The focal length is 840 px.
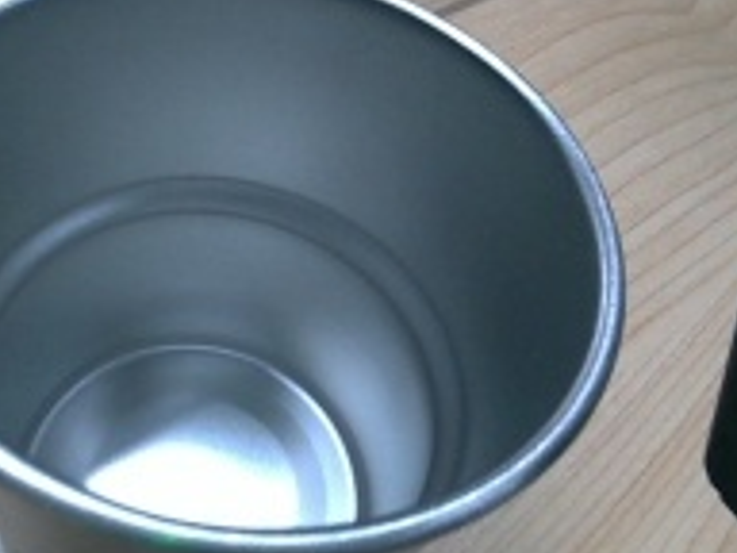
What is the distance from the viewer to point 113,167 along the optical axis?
0.391 ft

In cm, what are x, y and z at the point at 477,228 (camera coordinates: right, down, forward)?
(1.4, -0.6, 11.6)

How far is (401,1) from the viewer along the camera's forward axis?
0.363ft

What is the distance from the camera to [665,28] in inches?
10.95

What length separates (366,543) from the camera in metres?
0.065

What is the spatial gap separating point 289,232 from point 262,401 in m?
0.032

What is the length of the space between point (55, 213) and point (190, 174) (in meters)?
0.021

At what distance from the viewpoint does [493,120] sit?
11.0cm

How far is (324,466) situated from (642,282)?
0.339ft

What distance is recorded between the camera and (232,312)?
0.143m

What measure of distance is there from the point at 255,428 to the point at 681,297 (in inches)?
4.55

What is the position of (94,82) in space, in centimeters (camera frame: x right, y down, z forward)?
(-3.7, -2.6, 10.9)

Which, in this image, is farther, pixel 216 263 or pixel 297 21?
pixel 216 263

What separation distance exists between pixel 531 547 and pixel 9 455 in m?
0.123

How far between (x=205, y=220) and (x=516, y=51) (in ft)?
0.495

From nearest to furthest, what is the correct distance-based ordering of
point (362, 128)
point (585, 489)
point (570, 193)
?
point (570, 193), point (362, 128), point (585, 489)

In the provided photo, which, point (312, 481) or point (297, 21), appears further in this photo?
point (312, 481)

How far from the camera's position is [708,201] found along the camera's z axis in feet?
0.765

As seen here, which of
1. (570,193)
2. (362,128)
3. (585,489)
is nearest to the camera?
(570,193)

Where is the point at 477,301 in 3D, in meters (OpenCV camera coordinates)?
(0.014, 0.004, 0.117)

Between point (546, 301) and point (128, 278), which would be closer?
point (546, 301)

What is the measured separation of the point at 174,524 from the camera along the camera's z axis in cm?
6.1

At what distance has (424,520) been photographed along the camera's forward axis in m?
0.066
